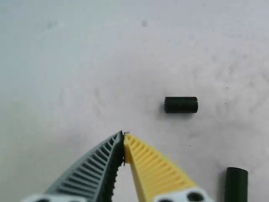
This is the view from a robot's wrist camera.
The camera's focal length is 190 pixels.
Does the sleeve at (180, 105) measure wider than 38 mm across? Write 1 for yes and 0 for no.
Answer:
0
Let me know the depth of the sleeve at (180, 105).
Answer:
21.6 cm.
